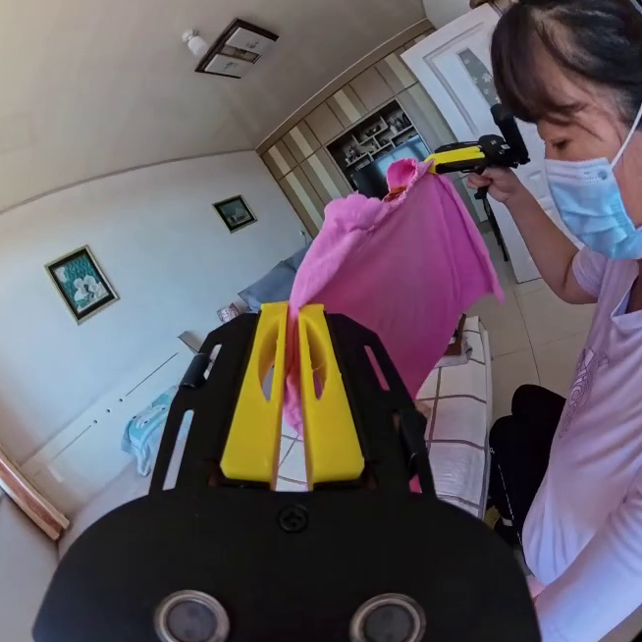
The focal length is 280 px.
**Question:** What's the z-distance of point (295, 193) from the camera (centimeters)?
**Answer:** Roughly 440.1 centimeters

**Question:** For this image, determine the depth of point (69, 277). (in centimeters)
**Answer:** Roughly 172.2 centimeters

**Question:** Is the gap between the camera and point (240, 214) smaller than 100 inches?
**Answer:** No

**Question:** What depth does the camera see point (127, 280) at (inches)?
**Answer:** Roughly 85.1 inches

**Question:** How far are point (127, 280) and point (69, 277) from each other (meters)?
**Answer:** Roughly 0.563 meters

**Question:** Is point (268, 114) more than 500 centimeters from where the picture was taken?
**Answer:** No

